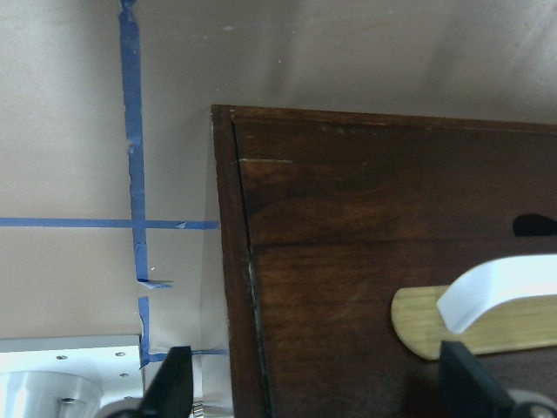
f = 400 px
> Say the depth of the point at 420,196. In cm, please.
Maybe 22.1 cm.
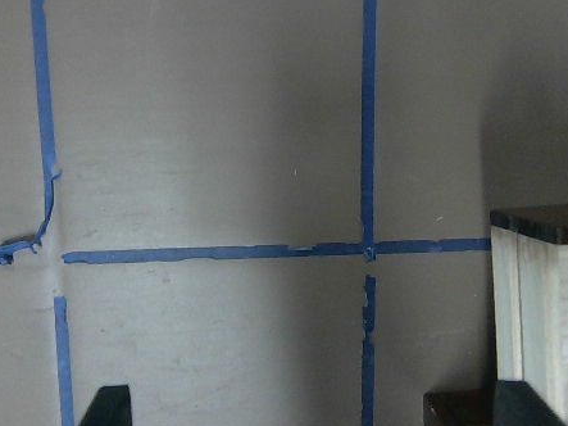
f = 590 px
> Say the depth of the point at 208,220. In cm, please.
Maybe 45.6 cm.
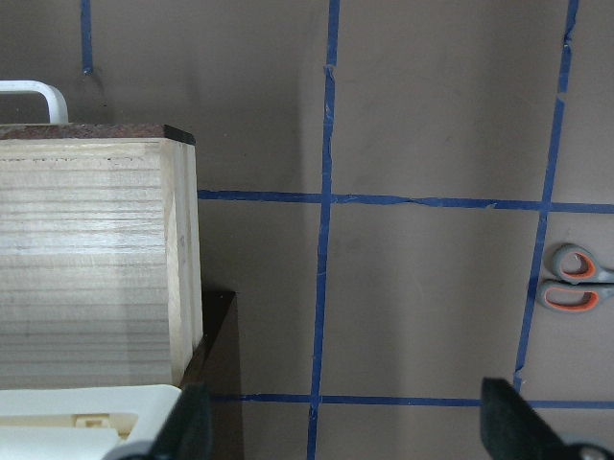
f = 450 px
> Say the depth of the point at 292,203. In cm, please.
Maybe 47.8 cm.
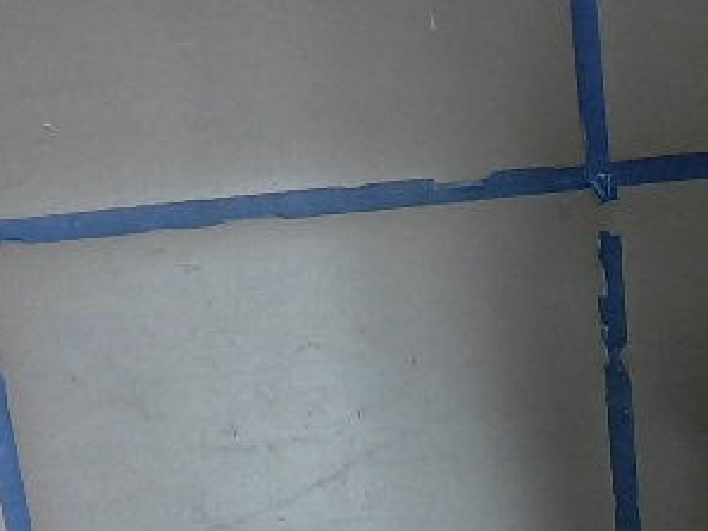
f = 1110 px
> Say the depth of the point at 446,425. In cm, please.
Maybe 43.2 cm.
